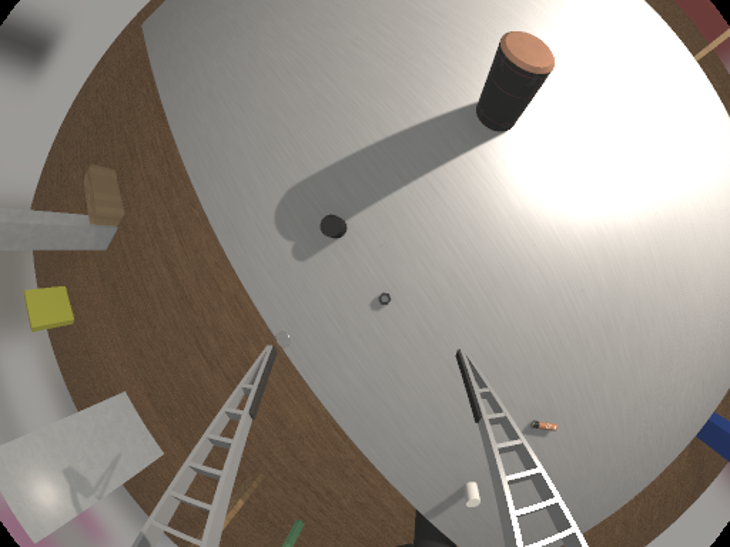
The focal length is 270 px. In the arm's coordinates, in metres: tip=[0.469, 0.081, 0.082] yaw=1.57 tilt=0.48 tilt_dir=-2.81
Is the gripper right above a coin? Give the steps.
Coin: at (283, 339)
Spot straight below the gripper: (393, 300)
Gap right in the picture ≈ -0.140 m
Gap up in the picture ≈ -0.058 m
Picture right, in the arm's axes = (cos(yaw), sin(yaw)) = (cos(1.57), sin(1.57)) = (0.001, 1.000)
Picture up, in the arm's axes = (-sin(yaw), cos(yaw)) = (-1.000, 0.001)
Move = gap right * picture right + gap up * picture up = -0.140 * (0.001, 1.000) + (-0.058) * (-1.000, 0.001) = (0.058, -0.140) m
Target = tip + move = (0.469, 0.081) + (0.058, -0.140) = (0.527, -0.059) m
Length of the move = sqrt(0.058^2 + (-0.140)^2) = 0.152 m
Lined up (within 0.02 m)? 0.152 >= 0.02, so no
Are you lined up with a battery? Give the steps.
Battery: at (543, 426)
Spot straight below the gripper: (393, 300)
Gap right in the picture ≈ 0.218 m
Gap up in the picture ≈ -0.171 m
Picture right, in the arm's axes = (cos(yaw), sin(yaw)) = (cos(1.57), sin(1.57)) = (0.001, 1.000)
Picture up, in the arm's axes = (-sin(yaw), cos(yaw)) = (-1.000, 0.001)
Move = gap right * picture right + gap up * picture up = 0.218 * (0.001, 1.000) + (-0.171) * (-1.000, 0.001) = (0.171, 0.218) m
Target = tip + move = (0.469, 0.081) + (0.171, 0.218) = (0.640, 0.299) m
Length of the move = sqrt(0.171^2 + 0.218^2) = 0.277 m
Lined up (within 0.02 m)? 0.277 >= 0.02, so no
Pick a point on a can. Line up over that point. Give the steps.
Can: at (513, 80)
Spot straight below the gripper: (393, 300)
Gap right in the picture ≈ 0.117 m
Gap up in the picture ≈ 0.212 m
Picture right, in the arm's axes = (cos(yaw), sin(yaw)) = (cos(1.57), sin(1.57)) = (0.001, 1.000)
Picture up, in the arm's axes = (-sin(yaw), cos(yaw)) = (-1.000, 0.001)
Move = gap right * picture right + gap up * picture up = 0.117 * (0.001, 1.000) + 0.212 * (-1.000, 0.001) = (-0.212, 0.117) m
Target = tip + move = (0.469, 0.081) + (-0.212, 0.117) = (0.257, 0.198) m
Length of the move = sqrt((-0.212)^2 + 0.117^2) = 0.242 m
Already lined up (within 0.02 m)? 0.242 >= 0.02, so no
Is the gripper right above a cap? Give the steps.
Cap: at (332, 227)
Spot straight below the gripper: (393, 300)
Gap right in the picture ≈ -0.066 m
Gap up in the picture ≈ 0.083 m
Picture right, in the arm's axes = (cos(yaw), sin(yaw)) = (cos(1.57), sin(1.57)) = (0.001, 1.000)
Picture up, in the arm's axes = (-sin(yaw), cos(yaw)) = (-1.000, 0.001)
Move = gap right * picture right + gap up * picture up = -0.066 * (0.001, 1.000) + 0.083 * (-1.000, 0.001) = (-0.083, -0.066) m
Target = tip + move = (0.469, 0.081) + (-0.083, -0.066) = (0.386, 0.015) m
Length of the move = sqrt((-0.083)^2 + (-0.066)^2) = 0.106 m
Lined up (within 0.02 m)? 0.106 >= 0.02, so no
